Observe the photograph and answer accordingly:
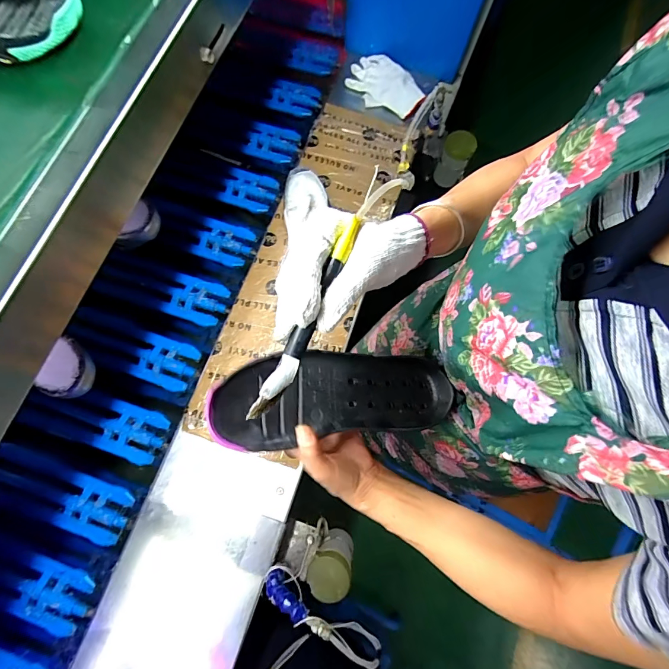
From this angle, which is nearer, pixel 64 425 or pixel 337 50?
pixel 64 425

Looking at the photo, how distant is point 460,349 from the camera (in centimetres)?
29.0

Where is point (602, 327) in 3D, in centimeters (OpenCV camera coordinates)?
(15.1, -0.4, 20.8)

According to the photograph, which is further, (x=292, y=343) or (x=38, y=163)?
(x=38, y=163)

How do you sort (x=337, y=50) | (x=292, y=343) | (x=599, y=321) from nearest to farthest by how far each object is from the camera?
1. (x=599, y=321)
2. (x=292, y=343)
3. (x=337, y=50)

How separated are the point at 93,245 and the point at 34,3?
0.406 meters

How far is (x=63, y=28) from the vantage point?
38.0 centimetres

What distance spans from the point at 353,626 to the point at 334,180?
875 millimetres

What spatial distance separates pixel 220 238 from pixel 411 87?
1.839 feet

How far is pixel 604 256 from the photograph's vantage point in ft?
0.716

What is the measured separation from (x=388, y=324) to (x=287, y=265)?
0.274m

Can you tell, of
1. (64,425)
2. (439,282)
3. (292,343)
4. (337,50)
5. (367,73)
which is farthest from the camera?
(337,50)

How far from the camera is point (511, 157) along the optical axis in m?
0.411

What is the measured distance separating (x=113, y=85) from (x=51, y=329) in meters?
0.507

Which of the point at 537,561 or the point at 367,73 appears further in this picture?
the point at 367,73

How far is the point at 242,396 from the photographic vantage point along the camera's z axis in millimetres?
368

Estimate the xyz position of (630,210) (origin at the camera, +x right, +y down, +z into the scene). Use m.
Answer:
(0.173, -0.072, 0.215)

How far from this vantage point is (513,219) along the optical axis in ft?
0.879

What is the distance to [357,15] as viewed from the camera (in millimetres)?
776

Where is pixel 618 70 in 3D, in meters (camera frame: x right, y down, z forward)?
(0.167, -0.155, 0.216)

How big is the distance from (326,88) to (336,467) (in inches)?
37.03

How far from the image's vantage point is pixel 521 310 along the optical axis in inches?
9.11

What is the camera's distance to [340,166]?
0.821 meters
